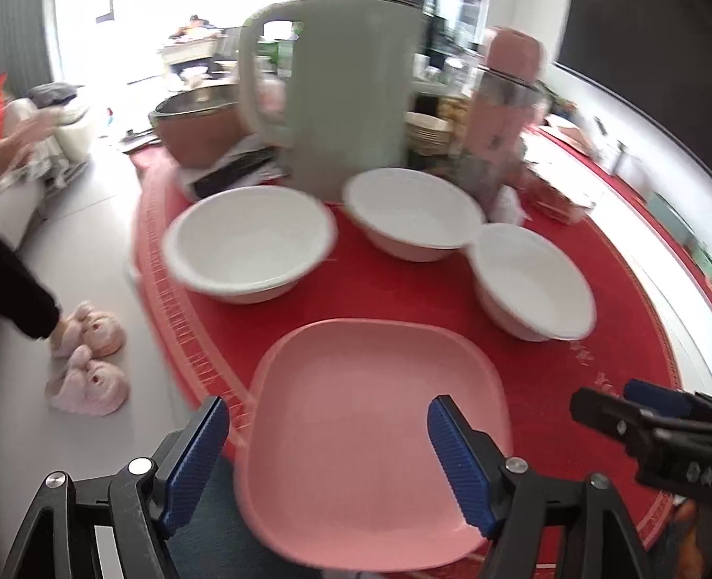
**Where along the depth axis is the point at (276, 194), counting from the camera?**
27.8 centimetres.

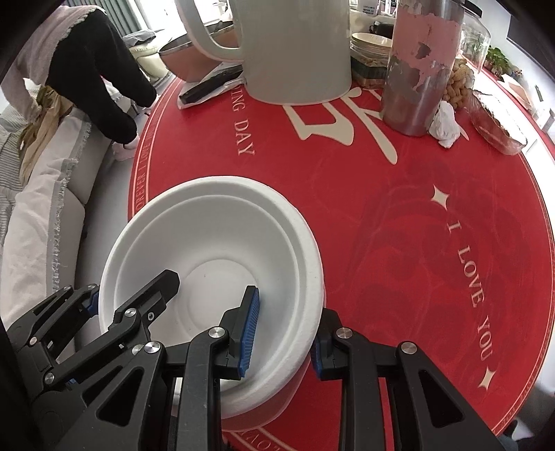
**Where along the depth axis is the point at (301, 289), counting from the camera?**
8.4 centimetres.

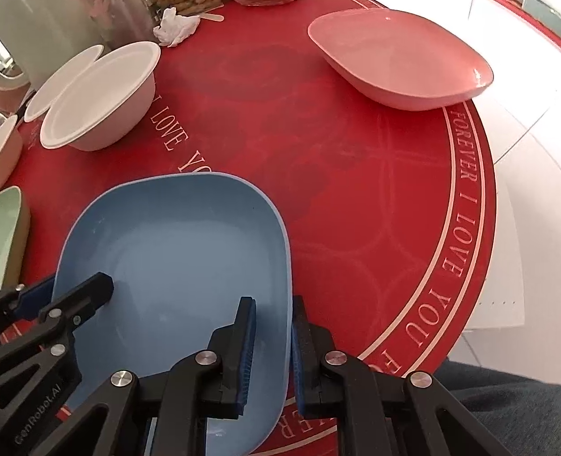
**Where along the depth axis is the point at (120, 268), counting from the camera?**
14.2 centimetres.

